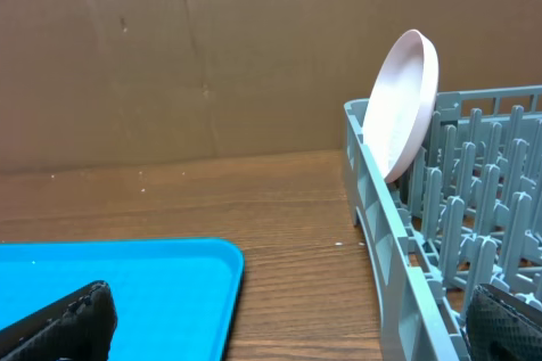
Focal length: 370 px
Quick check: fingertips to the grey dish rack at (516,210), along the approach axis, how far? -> approx. 0.171 meters
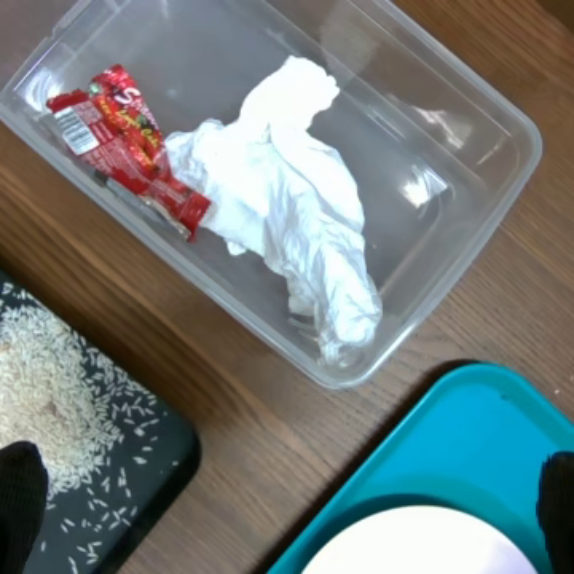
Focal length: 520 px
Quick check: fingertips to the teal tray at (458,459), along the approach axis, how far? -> approx. 0.209 meters
